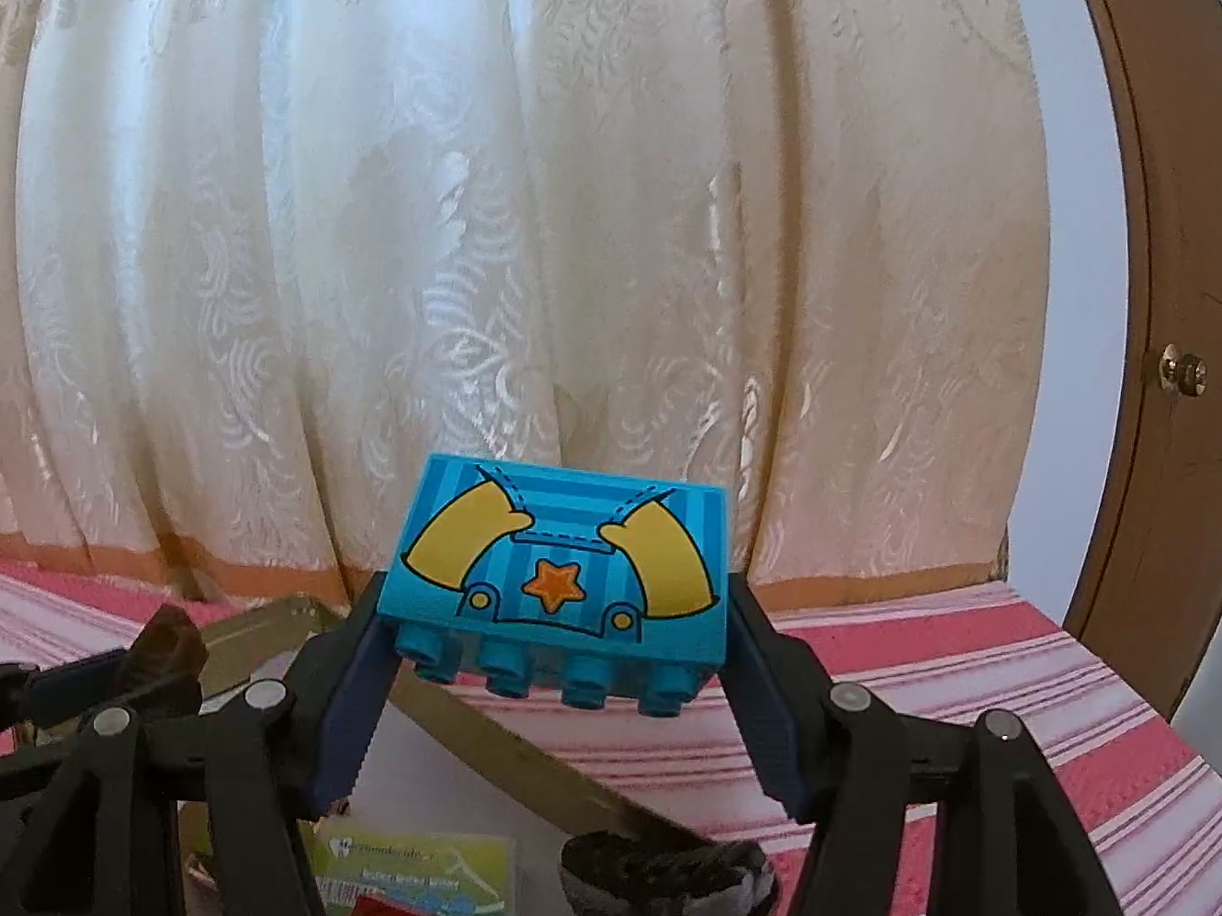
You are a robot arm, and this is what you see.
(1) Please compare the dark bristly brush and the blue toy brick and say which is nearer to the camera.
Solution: blue toy brick
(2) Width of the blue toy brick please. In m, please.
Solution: 0.043
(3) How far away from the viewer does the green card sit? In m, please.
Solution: 0.146
